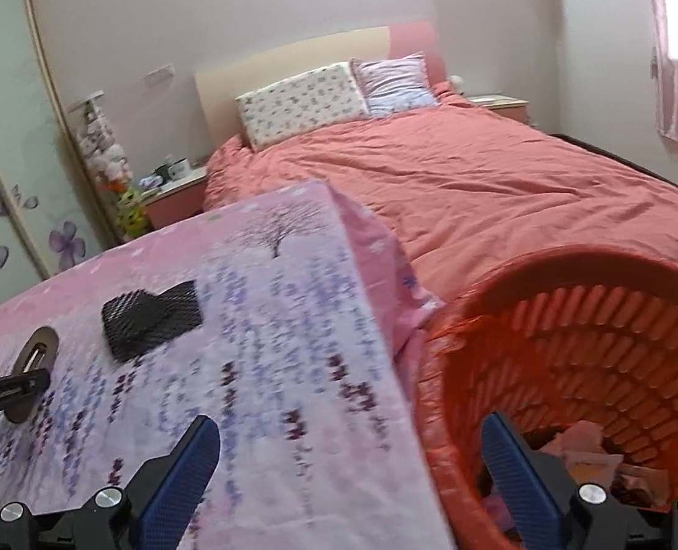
Q1. I need the actual distance from the point at (395, 242) to the point at (518, 190), not the on-screen one. Round it.
A1. My estimate is 59 cm.

Q2. Can you see whether the point at (545, 140) or the point at (64, 108) is farther from the camera?
A2. The point at (64, 108).

Q3. Measure how far the point at (150, 149) and the point at (64, 108) are from each other. Round it.
A3. The distance is about 67 cm.

Q4. I'm trying to figure out if the point at (518, 190) or the point at (150, 149) is closer to the camera. Which?
A4. The point at (518, 190) is closest.

Q5. Find the depth of the point at (493, 124). Round it.
A5. Around 150 cm.

Q6. What's the range from the camera to the point at (564, 37)? Round it.
A6. Roughly 202 cm from the viewpoint.

Q7. How far is the point at (564, 37) to the point at (545, 140)? Round it.
A7. Looks like 170 cm.

Q8. Determine whether the point at (395, 242) is positioned at a distance of less than 24 cm from the camera. Return a boolean.
A8. False

